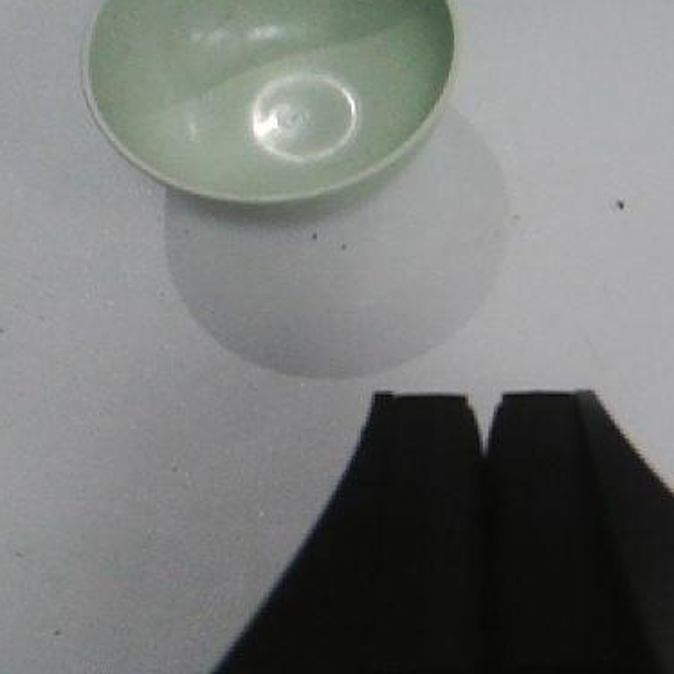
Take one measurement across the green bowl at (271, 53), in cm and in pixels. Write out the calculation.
Real size ≈ 13.5 cm
Edges: (85, 55), (453, 55)
Size in the image = 453 - 85 = 368 px
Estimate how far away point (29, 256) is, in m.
0.35
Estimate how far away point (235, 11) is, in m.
0.39
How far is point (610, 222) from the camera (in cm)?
36.8
